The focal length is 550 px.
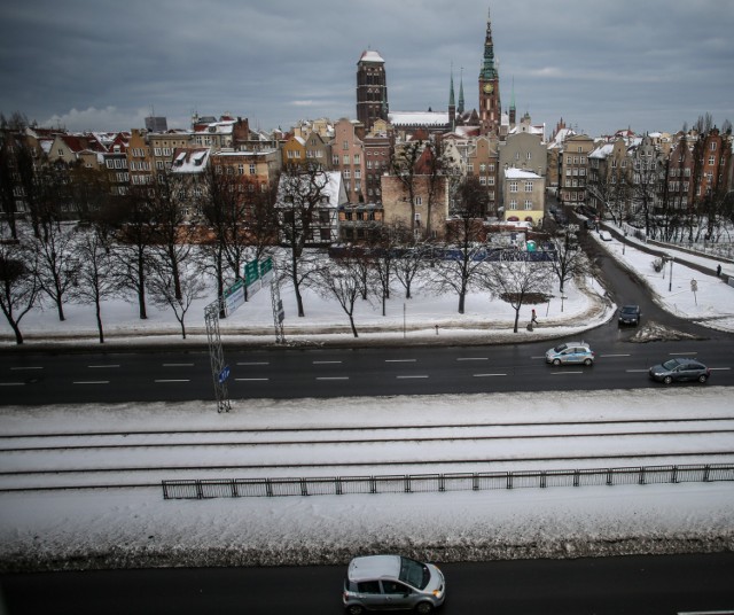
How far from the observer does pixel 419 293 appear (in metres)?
49.0

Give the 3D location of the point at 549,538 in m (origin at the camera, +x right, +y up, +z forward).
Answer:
(5.89, -7.44, 17.81)

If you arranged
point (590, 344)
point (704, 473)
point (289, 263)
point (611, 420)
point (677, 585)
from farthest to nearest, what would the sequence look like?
point (289, 263) > point (590, 344) > point (611, 420) > point (704, 473) > point (677, 585)

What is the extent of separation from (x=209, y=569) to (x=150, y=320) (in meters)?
30.4

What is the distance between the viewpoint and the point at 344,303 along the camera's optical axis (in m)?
42.2

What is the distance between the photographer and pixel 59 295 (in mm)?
42594

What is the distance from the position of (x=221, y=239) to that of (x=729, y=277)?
148ft

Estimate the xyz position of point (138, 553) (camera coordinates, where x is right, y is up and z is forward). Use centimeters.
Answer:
(-730, -785, 1766)

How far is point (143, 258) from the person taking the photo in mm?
44156

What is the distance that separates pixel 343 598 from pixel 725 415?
2030cm

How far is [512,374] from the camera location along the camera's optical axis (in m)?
31.6

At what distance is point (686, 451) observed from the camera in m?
22.5

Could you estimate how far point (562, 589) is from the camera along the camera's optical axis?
52.0 feet

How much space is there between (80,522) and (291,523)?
7398 mm

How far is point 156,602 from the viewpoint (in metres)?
15.8

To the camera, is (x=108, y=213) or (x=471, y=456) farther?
(x=108, y=213)

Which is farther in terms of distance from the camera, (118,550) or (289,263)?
(289,263)

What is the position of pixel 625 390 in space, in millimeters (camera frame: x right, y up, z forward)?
(13491, -4337, 28859)

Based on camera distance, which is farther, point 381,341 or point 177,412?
point 381,341

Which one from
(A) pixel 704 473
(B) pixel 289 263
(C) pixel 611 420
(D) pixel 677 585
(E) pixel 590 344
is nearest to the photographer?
(D) pixel 677 585

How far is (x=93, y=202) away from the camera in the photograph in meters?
75.6

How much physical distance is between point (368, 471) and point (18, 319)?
30.4 meters

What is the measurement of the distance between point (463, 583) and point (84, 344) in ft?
107
